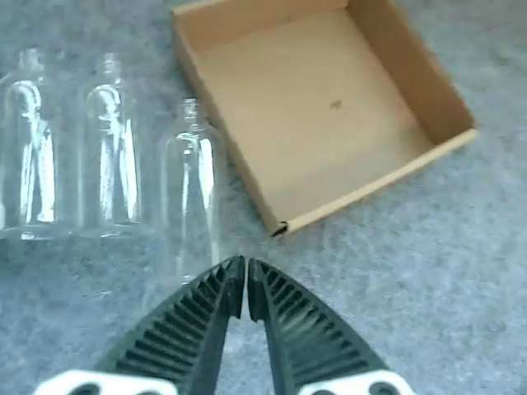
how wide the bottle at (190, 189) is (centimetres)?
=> Around 4.2cm, I'd say.
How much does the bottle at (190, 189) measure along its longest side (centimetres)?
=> Roughly 11.8cm at its longest.
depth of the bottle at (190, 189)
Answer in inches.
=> 9.5in, roughly.
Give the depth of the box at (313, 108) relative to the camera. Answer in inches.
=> Roughly 10.7in from the viewpoint.
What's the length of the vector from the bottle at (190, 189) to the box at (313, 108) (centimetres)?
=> Somewhere around 10.7cm.
